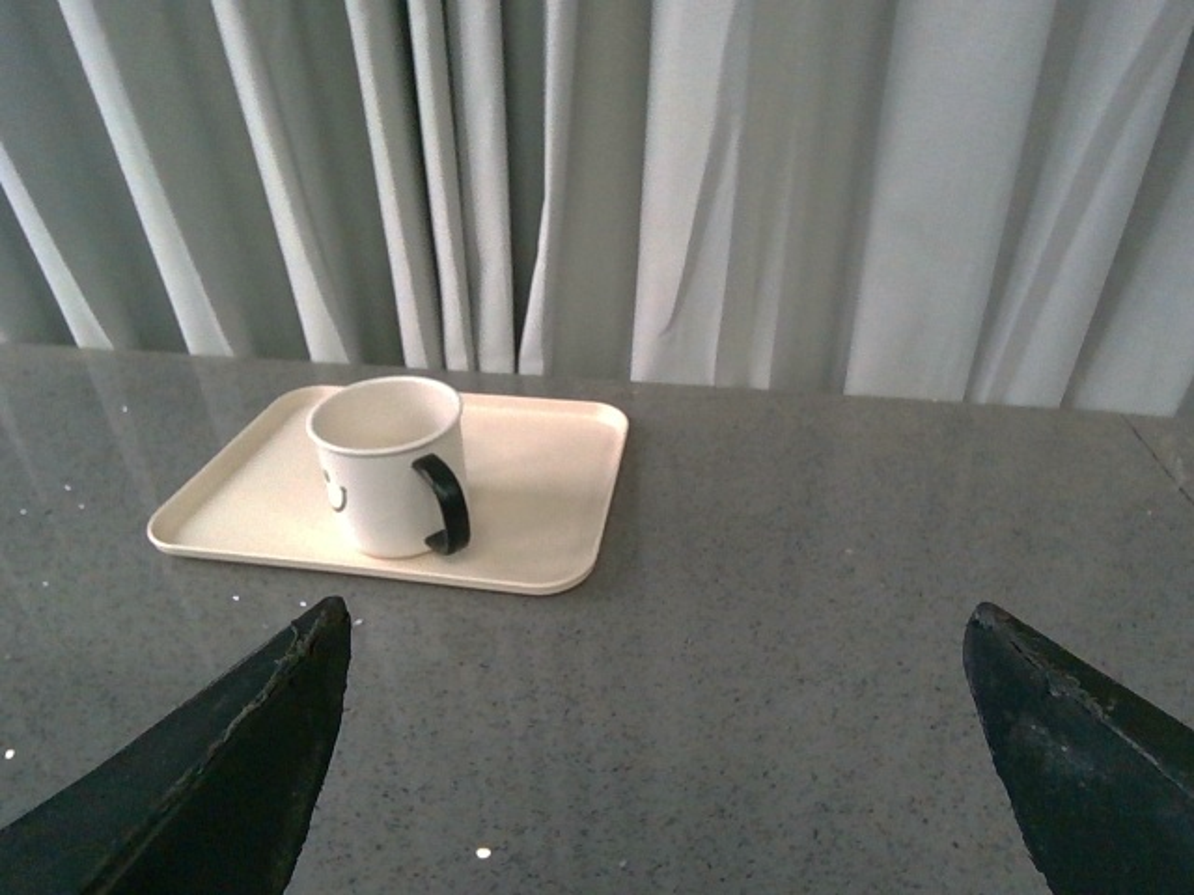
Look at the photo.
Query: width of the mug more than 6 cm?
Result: Yes
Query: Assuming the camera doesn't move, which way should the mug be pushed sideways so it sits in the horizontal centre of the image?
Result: Right
